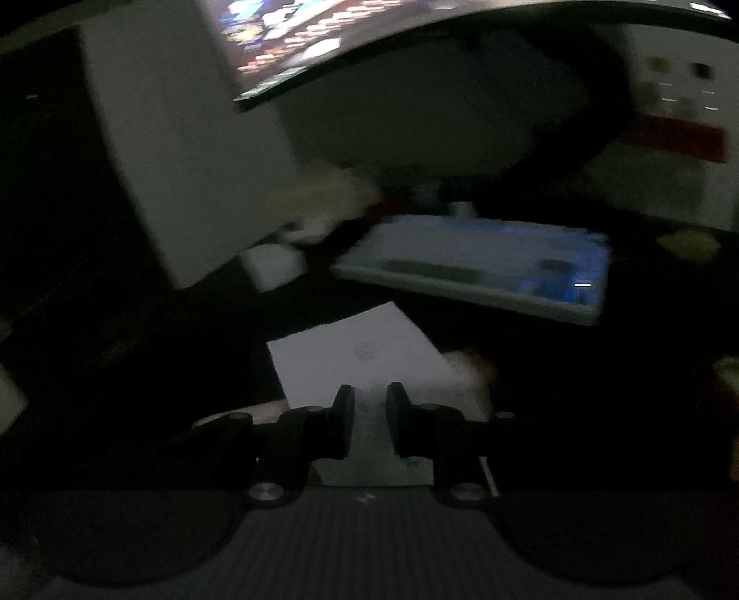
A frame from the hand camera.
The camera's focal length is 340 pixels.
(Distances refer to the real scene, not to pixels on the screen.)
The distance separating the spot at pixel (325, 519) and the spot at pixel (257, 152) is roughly 100.7 centimetres.
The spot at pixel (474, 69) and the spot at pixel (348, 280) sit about 38.2 centimetres from each other.
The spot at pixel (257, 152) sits 87.3 centimetres from the camera.
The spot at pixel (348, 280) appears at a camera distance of 43.2 centimetres.
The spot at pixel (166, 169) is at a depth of 104.3 centimetres.
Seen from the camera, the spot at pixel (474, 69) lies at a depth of 41.7 centimetres.
